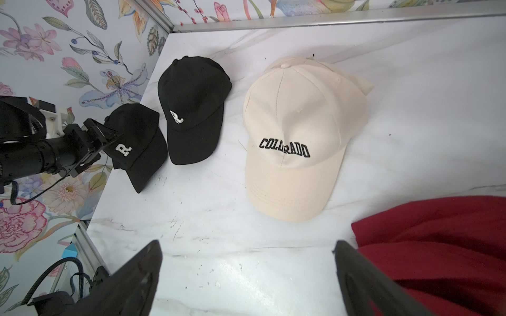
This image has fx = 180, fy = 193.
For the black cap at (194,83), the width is 14 cm.
